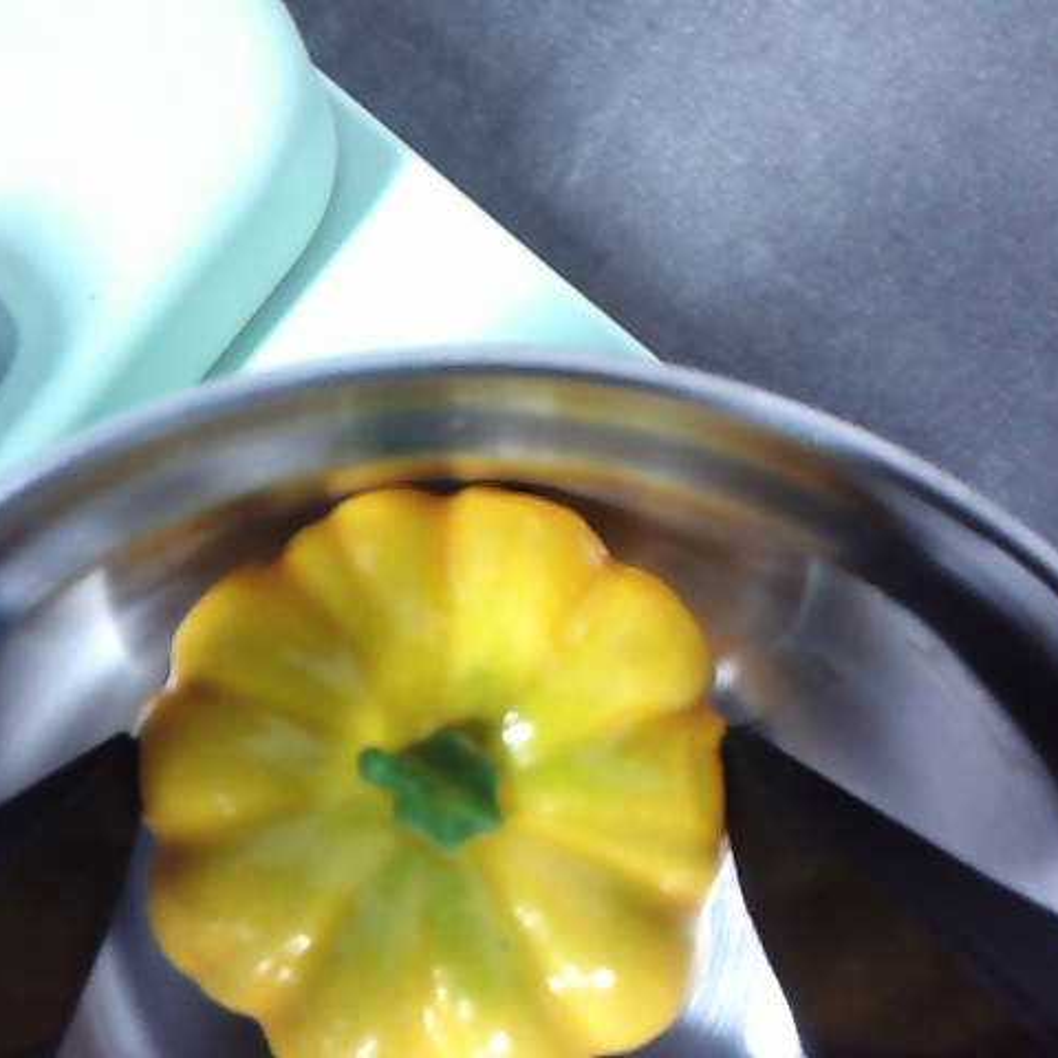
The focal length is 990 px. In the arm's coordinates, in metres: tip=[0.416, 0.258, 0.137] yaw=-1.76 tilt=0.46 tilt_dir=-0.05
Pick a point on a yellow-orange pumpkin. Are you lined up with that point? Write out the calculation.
Yellow-orange pumpkin: at (435, 772)
Spot straight below the gripper: (437, 764)
Offset right in the picture ≈ 0.001 m
Offset up in the picture ≈ 0.002 m
Picture right, in the arm's axes = (cos(yaw), sin(yaw)) = (cos(-1.76), sin(-1.76)) = (-0.188, -0.982)
Picture up, in the arm's axes = (-sin(yaw), cos(yaw)) = (0.982, -0.188)
Move = offset right × picture right + offset up × picture up = 0.001 × (-0.188, -0.982) + 0.002 × (0.982, -0.188) = (0.002, -0.001) m
Goal = tip + move = (0.416, 0.258) + (0.002, -0.001) = (0.418, 0.257) m
Distance to move = √(0.002² + (-0.001)²) = 0.002 m
Lined up (within 0.02 m)? 0.002 < 0.02, so yes
